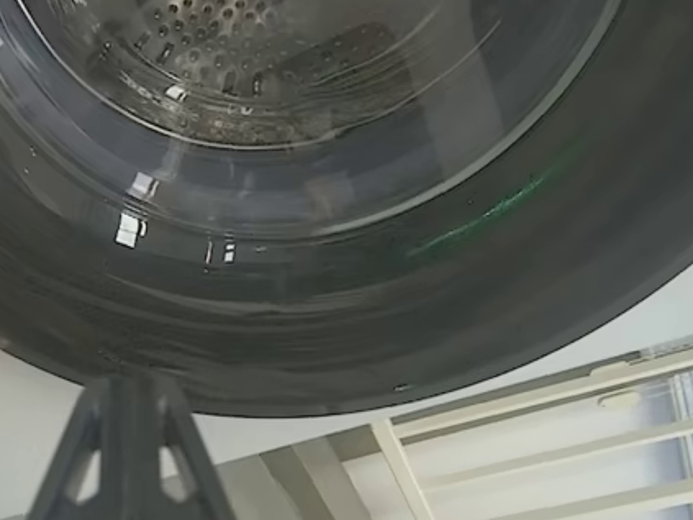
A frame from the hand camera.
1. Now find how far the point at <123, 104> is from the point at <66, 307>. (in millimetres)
About 110 mm
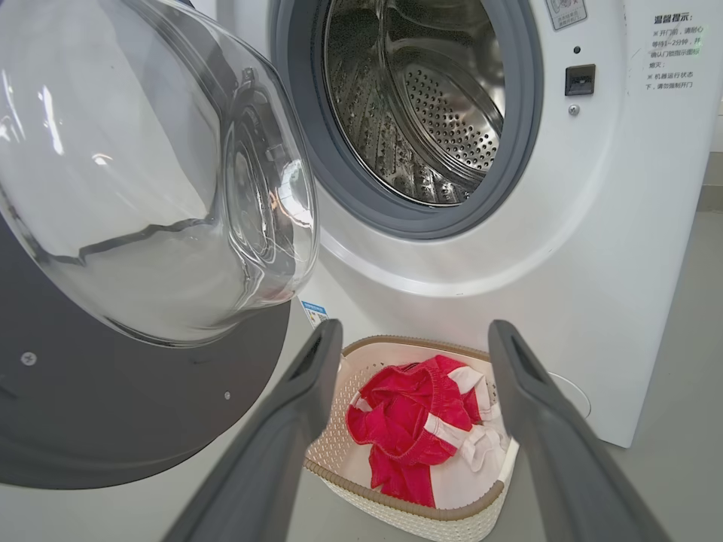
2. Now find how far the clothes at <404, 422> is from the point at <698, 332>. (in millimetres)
About 529 mm
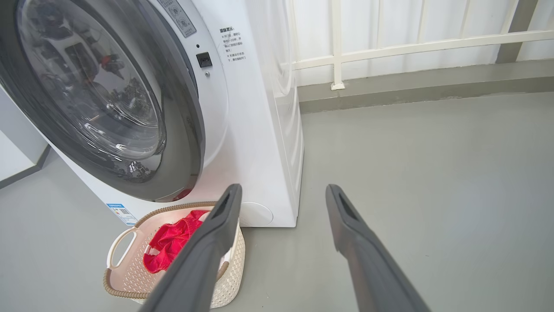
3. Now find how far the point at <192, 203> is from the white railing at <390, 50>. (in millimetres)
About 1128 mm
